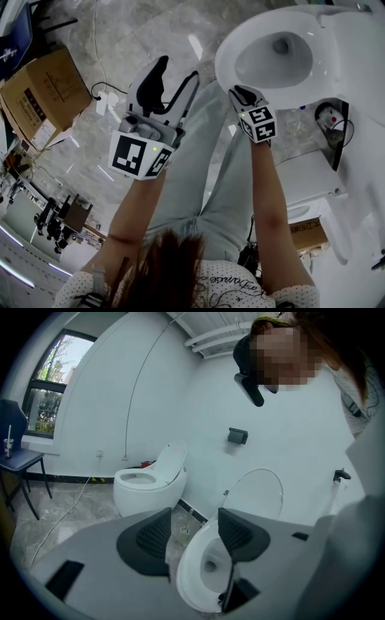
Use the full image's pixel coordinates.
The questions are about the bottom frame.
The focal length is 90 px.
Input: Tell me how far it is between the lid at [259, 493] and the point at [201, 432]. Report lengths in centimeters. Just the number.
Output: 90.2
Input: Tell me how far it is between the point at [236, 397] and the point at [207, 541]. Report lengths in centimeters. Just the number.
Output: 132.7
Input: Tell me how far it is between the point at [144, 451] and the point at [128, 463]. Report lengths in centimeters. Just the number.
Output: 28.3
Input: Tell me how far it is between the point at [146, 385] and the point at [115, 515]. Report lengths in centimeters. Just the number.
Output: 152.2
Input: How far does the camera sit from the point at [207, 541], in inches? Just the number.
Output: 14.0
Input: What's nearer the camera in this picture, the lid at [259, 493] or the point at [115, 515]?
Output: lid at [259, 493]
